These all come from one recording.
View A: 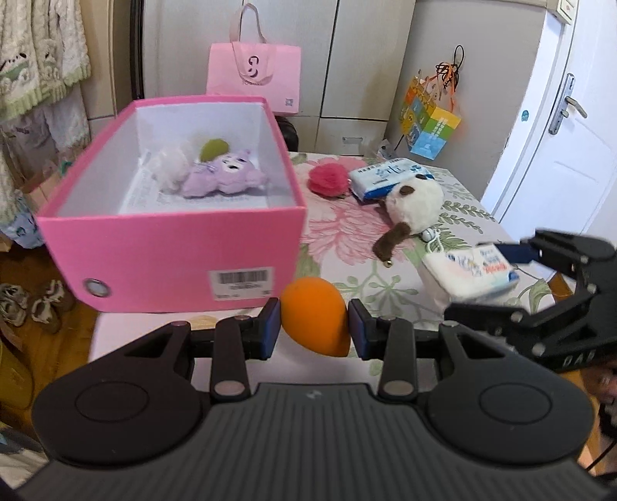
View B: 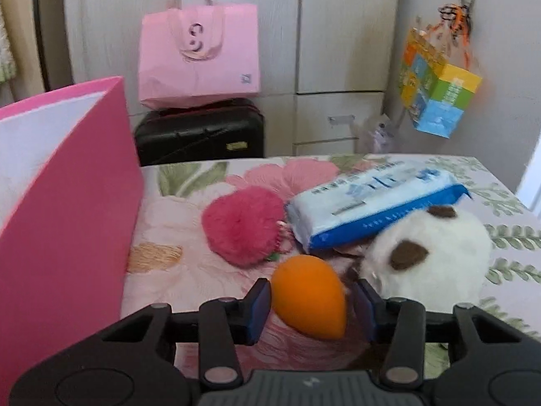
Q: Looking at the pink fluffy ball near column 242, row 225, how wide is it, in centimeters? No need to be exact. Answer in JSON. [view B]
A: {"value_cm": 6}
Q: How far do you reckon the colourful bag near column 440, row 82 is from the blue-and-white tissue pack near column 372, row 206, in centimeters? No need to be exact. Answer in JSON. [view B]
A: {"value_cm": 57}
